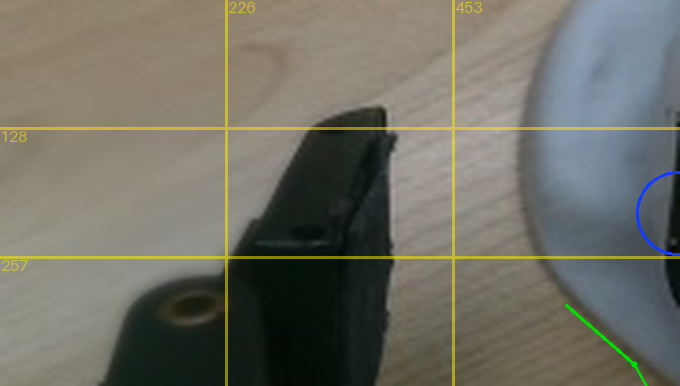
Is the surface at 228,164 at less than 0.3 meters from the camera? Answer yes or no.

Yes.

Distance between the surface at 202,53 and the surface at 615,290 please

0.082 meters.

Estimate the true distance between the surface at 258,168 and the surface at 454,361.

0.045 meters.

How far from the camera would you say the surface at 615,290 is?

0.129 meters.

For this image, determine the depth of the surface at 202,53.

0.147 meters.

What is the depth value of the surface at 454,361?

0.127 meters.

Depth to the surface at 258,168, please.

0.139 meters.

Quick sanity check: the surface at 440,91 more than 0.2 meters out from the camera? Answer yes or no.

No.

